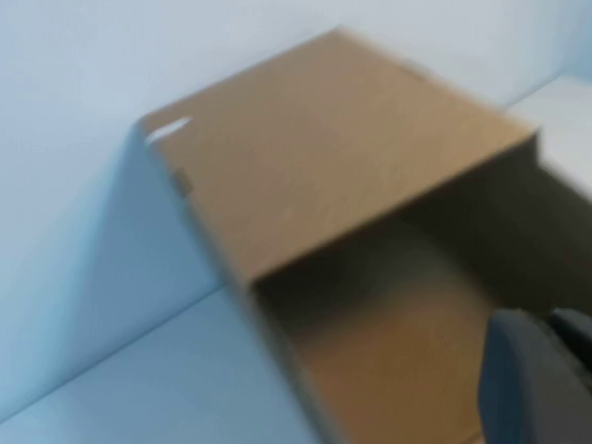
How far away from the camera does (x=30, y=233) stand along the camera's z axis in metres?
0.459

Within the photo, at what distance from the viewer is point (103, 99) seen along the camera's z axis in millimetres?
432

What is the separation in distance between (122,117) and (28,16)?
9.1cm

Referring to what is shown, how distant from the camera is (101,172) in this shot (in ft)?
1.514

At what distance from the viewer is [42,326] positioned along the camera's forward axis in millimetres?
508

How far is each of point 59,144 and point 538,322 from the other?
385 mm

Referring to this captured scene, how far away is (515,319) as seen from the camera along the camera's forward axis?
112 millimetres

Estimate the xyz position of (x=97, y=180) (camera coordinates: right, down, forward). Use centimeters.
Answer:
(-14.1, -2.9, 46.4)

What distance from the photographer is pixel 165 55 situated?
17.29 inches

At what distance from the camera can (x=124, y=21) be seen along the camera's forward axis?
1.346ft

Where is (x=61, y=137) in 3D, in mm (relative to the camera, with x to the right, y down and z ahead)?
(-155, -56, 432)

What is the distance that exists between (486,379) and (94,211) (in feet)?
1.329

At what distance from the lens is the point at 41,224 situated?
18.10 inches

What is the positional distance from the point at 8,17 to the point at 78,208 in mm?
144

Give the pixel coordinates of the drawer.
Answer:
[397, 353]
